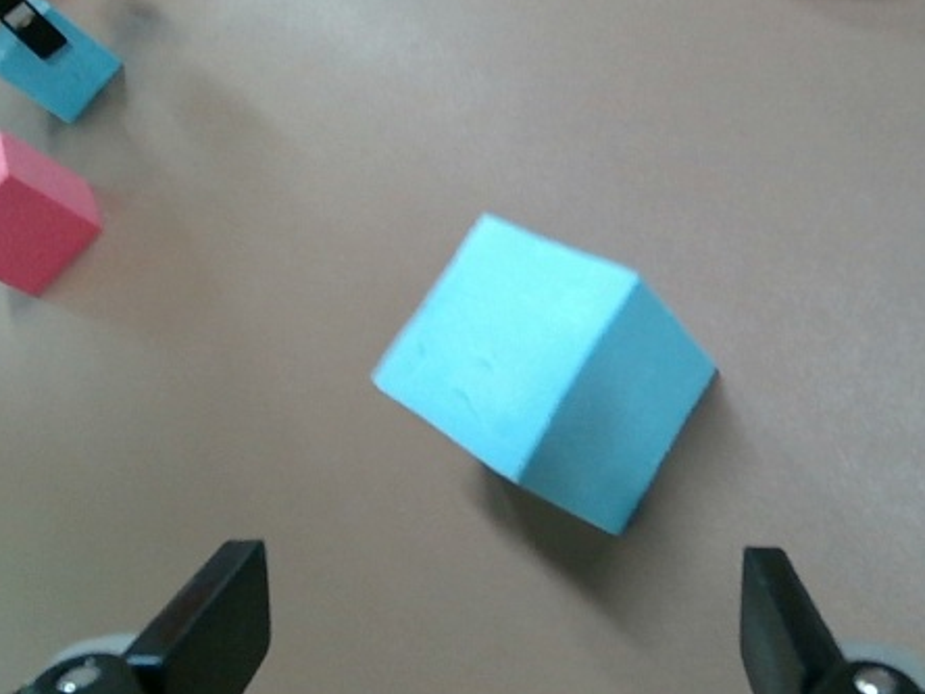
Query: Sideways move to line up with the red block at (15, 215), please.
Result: For the red block at (15, 215): 0.30 m to the left.
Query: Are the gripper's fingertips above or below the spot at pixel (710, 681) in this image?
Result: In the image, the gripper's fingertips are above the spot at pixel (710, 681).
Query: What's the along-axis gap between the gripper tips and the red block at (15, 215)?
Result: Close to 0.30 m.
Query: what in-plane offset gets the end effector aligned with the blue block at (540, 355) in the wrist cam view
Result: The offset is 0.01 m to the right and 0.03 m up.
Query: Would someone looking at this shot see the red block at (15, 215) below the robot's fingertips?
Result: No.
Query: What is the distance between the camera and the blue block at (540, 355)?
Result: I'd say 0.20 m.
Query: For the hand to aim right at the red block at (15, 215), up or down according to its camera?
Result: It's up.
